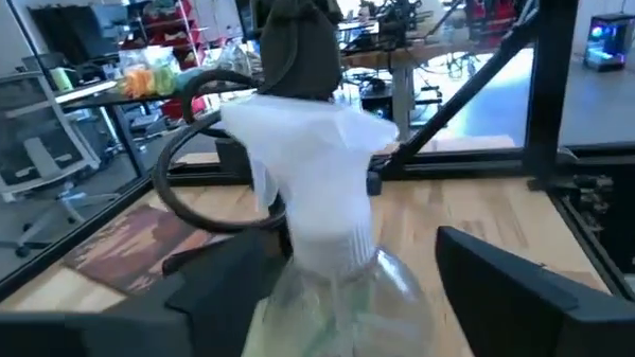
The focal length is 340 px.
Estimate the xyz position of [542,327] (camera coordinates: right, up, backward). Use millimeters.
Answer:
(41, -28, -61)

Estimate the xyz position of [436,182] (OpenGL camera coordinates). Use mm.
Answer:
(195, -7, -559)

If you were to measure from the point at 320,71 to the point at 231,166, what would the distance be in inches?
4.83

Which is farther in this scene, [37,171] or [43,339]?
[37,171]

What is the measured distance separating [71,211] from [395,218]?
3.253 metres

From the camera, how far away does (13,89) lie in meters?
2.393

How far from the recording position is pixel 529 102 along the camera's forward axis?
1.568 ft

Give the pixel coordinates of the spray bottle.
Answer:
[324,255]

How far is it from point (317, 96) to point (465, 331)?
21.3 centimetres

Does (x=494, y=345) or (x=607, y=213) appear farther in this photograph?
(x=607, y=213)

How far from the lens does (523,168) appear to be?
520mm

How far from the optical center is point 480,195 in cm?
50.2

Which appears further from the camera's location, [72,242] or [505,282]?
[72,242]

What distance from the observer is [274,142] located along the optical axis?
7.59 inches

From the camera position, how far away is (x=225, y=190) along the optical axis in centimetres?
66.7

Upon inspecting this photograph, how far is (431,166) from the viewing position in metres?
0.576

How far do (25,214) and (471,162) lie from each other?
3.812 meters

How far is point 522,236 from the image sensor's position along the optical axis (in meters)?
0.409
